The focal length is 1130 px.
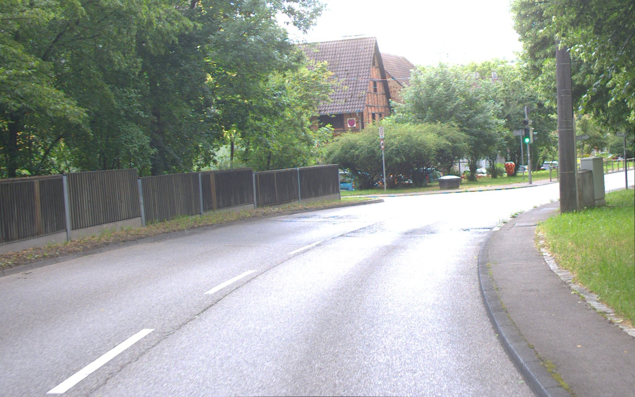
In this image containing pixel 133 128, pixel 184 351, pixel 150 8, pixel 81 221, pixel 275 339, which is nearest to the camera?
pixel 184 351

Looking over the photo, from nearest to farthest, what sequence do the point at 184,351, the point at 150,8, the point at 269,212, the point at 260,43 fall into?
the point at 184,351 < the point at 150,8 < the point at 260,43 < the point at 269,212

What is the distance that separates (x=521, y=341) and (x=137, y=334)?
3477 millimetres

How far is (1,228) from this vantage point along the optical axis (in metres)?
16.7

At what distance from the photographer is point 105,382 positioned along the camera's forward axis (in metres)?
7.99

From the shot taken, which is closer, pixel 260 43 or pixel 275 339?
pixel 275 339

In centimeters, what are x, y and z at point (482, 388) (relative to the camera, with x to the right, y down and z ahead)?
(118, 137, 803)

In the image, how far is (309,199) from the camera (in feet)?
116

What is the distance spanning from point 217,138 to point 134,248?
10615 mm

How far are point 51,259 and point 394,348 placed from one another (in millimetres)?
8985

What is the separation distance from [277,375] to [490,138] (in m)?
61.1

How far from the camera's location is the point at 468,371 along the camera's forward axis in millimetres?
8710

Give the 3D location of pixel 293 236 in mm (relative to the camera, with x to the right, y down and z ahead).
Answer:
(-463, 888, 23917)

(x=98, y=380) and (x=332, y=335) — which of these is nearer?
(x=98, y=380)

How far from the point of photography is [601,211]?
82.8ft

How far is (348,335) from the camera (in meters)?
10.5

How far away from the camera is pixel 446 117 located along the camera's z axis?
2712 inches

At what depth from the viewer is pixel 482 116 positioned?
69.1 meters

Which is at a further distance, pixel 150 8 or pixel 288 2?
pixel 288 2

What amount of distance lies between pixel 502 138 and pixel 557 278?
182 feet

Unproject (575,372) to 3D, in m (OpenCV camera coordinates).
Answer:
(1.84, 1.25, 8.01)

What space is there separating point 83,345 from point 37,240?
342 inches

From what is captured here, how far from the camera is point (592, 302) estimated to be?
11838mm
